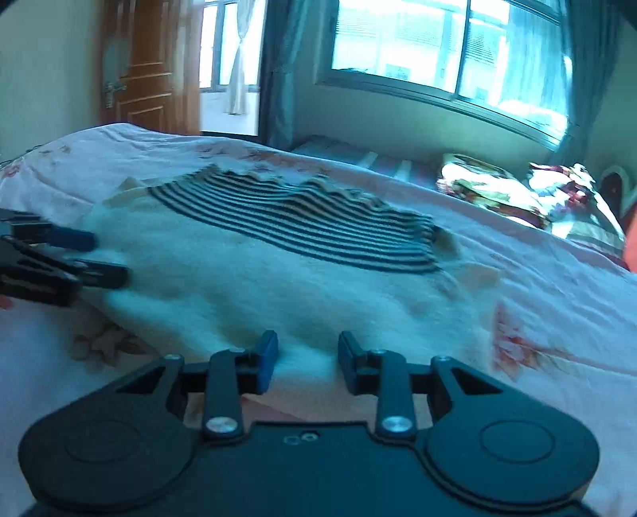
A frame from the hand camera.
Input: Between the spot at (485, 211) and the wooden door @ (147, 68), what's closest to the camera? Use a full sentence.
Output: The nearer to the camera, of the spot at (485, 211) and the wooden door @ (147, 68), is the spot at (485, 211).
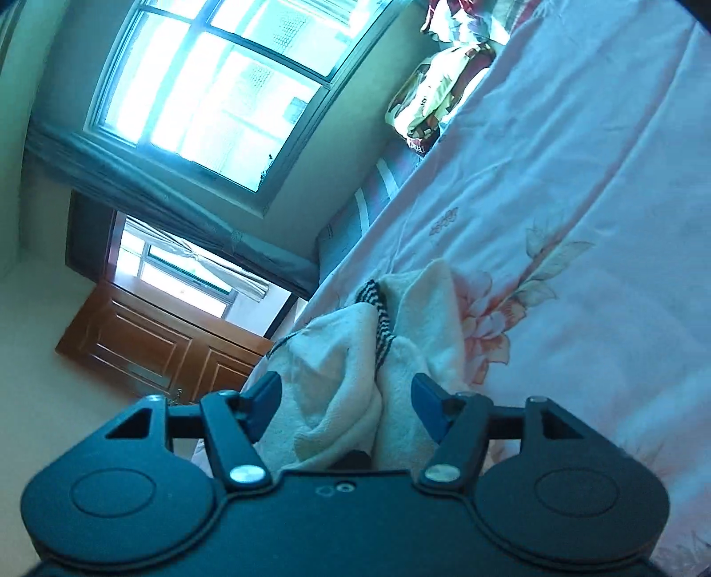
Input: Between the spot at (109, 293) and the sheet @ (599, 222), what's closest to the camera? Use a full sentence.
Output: The nearer to the camera, of the spot at (109, 293) and the sheet @ (599, 222), is the sheet @ (599, 222).
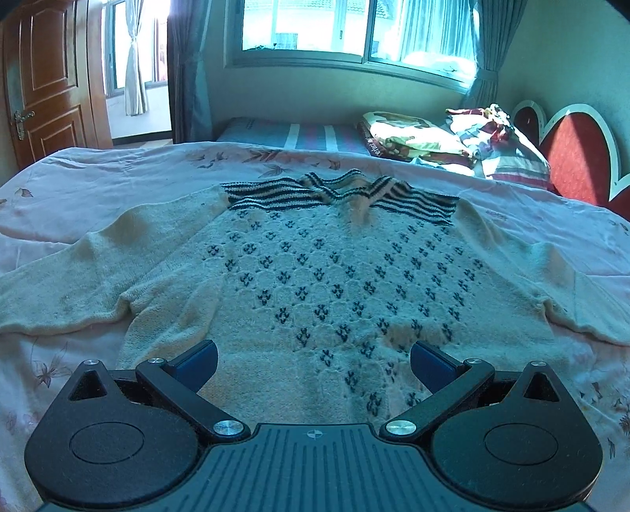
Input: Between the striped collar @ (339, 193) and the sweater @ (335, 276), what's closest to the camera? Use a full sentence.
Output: The nearer to the camera, of the striped collar @ (339, 193) and the sweater @ (335, 276), is the sweater.
